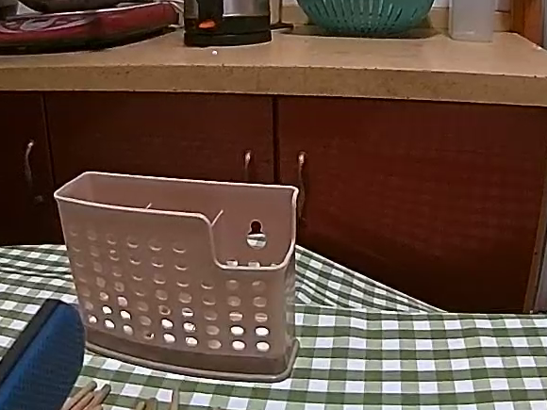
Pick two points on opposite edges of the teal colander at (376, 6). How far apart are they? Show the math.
True span ≈ 23.9 cm
Edges: (298, 5), (430, 7)
Span in pixels = √((430 − 298)² + (7 − 5)²) = 132 px
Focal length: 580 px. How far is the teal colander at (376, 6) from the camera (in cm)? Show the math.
Depth = focal length × true span / span in pixels = 580 × 23.9 / 132 = 105.0 cm
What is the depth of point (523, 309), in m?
0.795
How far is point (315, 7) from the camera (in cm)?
102.9
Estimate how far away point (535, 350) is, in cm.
45.6
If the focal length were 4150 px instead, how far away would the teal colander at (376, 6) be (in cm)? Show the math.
Depth = focal length × true span / span in pixels = 4150 × 23.9 / 132 = 751.4 cm
